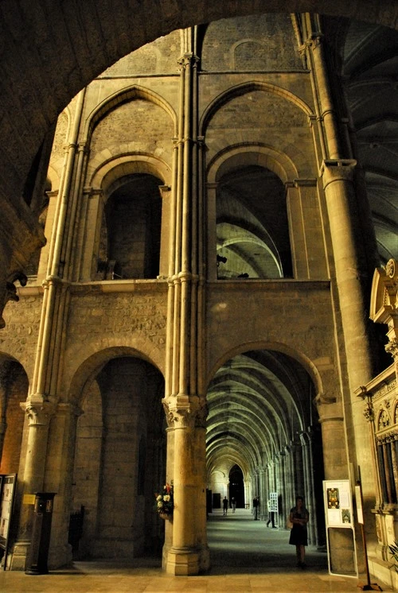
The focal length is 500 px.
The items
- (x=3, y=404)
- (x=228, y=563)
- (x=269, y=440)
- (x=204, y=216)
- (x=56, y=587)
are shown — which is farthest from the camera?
(x=269, y=440)

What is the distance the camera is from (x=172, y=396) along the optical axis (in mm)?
11180

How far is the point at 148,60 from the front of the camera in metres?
16.0

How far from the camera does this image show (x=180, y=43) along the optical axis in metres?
16.0

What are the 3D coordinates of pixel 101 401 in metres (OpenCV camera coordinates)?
(-2.98, 3.23, 15.23)

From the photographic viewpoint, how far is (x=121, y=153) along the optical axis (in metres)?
14.5

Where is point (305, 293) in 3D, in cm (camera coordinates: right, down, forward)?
(264, -7, 1235)

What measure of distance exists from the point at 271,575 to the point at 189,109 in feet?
39.6

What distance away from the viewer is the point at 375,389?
9859mm

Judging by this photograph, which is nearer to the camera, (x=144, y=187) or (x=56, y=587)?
(x=56, y=587)

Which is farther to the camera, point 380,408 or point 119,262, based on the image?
point 119,262

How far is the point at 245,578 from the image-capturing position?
31.1 feet

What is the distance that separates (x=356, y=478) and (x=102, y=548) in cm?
752

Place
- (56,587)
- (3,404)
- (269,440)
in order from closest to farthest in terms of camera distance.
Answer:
(56,587), (3,404), (269,440)

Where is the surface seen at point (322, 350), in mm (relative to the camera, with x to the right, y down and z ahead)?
(2921, 1287, 11742)

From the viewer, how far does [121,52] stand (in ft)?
18.9

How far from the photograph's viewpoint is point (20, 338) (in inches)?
489

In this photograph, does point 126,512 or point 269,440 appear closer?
point 126,512

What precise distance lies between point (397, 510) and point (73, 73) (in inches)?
334

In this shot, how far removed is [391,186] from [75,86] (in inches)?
728

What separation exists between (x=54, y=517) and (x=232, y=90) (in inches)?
496

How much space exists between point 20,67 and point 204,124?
34.4 feet

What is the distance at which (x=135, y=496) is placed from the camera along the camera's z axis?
14.4 m
